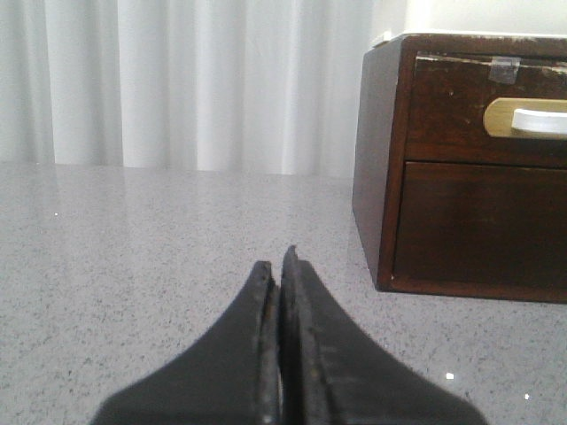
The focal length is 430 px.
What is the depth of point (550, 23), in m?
0.320
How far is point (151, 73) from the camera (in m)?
0.780
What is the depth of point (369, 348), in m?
0.075
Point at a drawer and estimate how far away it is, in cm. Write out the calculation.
Location: (483, 227)
Edge pixels: (478, 295), (486, 165)
Span in pixels = √((486 − 478)² + (295 − 165)²) = 130 px
Real span ≈ 11.2 cm
Depth = focal length × real span ÷ span in pixels = 430 × 11.2 ÷ 130 = 37.0 cm
